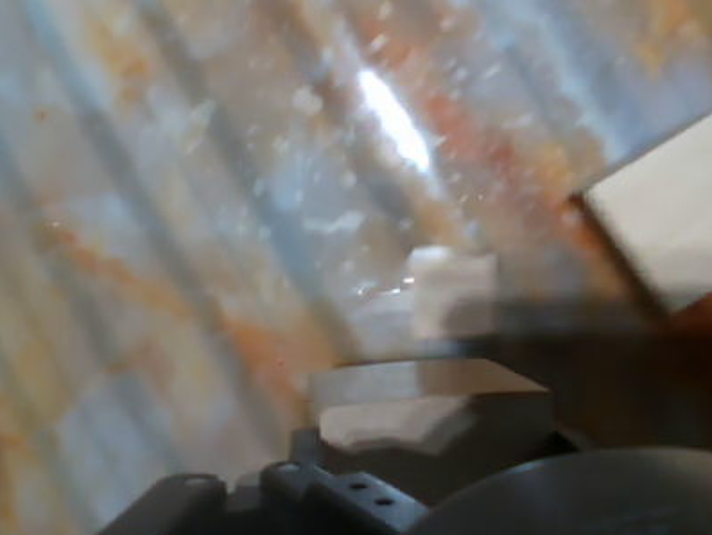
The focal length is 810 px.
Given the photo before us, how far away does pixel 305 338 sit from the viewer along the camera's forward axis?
1.073ft

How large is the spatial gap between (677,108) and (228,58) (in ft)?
0.563

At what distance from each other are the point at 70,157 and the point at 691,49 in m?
0.245

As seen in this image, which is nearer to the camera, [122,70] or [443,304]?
[443,304]

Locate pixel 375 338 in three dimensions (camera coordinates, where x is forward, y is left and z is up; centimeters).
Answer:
(32.5, -0.8, -2.8)

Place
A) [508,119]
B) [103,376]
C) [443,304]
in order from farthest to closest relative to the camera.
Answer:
[103,376]
[508,119]
[443,304]

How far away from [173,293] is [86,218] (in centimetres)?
4.8

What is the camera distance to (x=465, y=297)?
0.953 feet

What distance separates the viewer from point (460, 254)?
32.0 centimetres

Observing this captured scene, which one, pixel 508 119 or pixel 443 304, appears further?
pixel 508 119

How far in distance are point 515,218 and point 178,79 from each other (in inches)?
5.72

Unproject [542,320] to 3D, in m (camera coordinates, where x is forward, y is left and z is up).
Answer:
(0.319, -0.071, -0.020)

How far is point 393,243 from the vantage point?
1.055 ft

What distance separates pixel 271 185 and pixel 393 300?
67mm

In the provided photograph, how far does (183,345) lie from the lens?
0.331 m

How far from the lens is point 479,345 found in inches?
12.67

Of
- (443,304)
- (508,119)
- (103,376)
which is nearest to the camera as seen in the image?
(443,304)

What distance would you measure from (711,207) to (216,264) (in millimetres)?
181

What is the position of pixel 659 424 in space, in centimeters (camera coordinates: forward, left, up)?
(31.8, -11.4, -5.9)

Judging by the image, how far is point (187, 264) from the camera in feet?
1.080

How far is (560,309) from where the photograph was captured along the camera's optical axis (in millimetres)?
318

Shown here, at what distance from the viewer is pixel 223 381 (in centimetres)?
33.1
